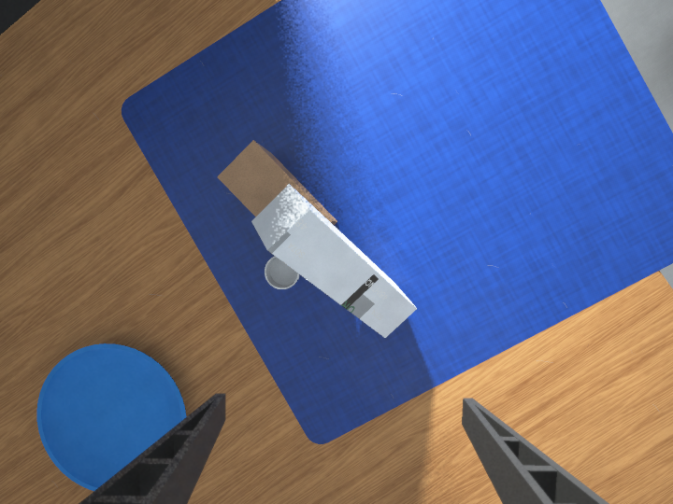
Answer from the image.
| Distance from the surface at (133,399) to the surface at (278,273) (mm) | 210 millimetres |
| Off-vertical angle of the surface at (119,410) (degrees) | 90 deg |
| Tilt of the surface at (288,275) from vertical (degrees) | 90 deg |
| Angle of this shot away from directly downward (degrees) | 5 deg |
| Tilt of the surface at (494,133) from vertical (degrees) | 90 deg |
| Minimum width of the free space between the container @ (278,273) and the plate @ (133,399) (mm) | 141 millimetres |
